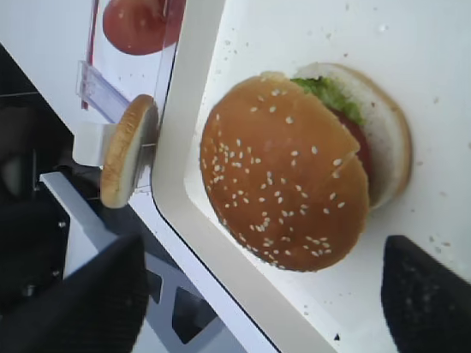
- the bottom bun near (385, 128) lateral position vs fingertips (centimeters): right: 5.6
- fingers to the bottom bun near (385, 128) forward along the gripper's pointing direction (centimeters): 8.2
